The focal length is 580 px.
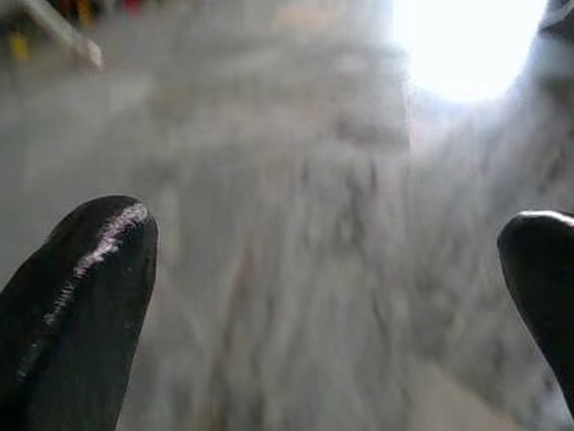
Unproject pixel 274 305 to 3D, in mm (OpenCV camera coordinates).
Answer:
(-20, 159, 1017)

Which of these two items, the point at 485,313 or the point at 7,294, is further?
the point at 485,313

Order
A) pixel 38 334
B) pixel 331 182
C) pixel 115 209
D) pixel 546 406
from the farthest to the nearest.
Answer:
pixel 331 182 > pixel 546 406 > pixel 115 209 > pixel 38 334

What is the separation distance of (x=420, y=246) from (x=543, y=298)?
1.014 metres

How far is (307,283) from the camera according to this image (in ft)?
3.429

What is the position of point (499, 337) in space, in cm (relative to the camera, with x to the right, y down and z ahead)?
(35.0, 20.0, 93.9)

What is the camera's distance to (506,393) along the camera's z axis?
875mm

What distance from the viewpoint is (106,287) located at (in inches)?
3.10

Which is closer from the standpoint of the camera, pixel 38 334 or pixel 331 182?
pixel 38 334

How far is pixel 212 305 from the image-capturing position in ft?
3.373

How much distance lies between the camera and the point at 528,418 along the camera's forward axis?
0.849 m

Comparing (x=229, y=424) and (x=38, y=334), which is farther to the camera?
(x=229, y=424)

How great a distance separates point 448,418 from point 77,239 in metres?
0.878

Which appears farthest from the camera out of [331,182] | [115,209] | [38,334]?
[331,182]

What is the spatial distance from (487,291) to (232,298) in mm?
449

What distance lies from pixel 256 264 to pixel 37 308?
1.020 m

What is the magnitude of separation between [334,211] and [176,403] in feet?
1.560

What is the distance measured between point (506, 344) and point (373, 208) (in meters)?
0.369

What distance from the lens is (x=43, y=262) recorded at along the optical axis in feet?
0.249

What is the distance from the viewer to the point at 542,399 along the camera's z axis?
86.6cm

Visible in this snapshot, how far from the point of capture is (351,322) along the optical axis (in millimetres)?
982

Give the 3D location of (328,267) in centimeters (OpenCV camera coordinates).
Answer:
(7.8, 9.7, 106.4)

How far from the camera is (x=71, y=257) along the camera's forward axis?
0.248ft
